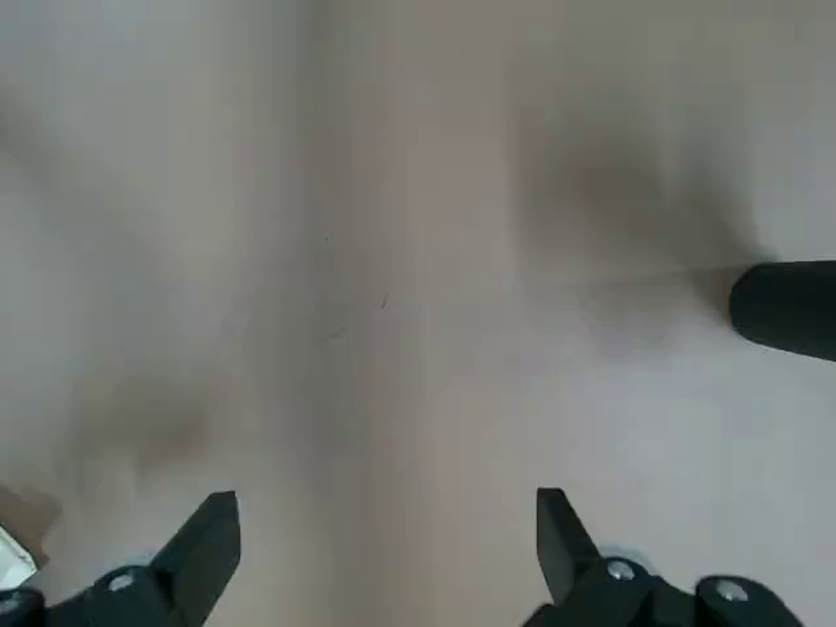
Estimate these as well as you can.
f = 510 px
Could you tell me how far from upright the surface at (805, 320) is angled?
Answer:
approximately 6 degrees
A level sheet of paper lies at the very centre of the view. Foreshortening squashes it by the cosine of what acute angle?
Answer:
approximately 5 degrees
